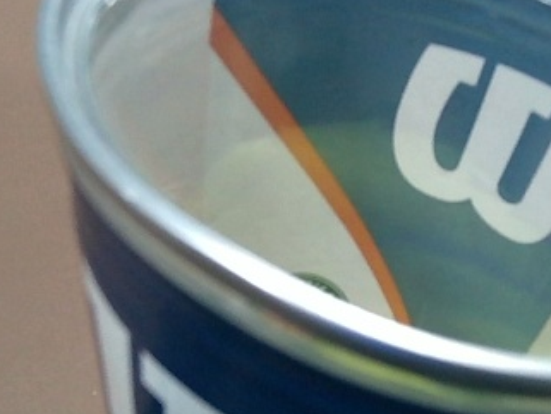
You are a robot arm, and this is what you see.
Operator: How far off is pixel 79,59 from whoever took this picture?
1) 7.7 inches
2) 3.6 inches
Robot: 2
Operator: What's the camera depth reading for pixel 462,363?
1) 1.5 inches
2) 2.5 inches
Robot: 2
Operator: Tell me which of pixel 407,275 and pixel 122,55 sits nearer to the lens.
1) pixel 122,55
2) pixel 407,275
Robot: 1
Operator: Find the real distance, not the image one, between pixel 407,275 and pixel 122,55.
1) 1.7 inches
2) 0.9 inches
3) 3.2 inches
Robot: 3
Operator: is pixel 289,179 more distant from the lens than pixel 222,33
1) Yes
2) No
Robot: 1
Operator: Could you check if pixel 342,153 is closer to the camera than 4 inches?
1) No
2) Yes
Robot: 1
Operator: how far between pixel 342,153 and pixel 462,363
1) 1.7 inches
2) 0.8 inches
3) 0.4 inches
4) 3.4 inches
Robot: 4
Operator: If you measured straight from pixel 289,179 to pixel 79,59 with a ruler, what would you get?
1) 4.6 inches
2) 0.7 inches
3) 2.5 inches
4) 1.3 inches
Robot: 3
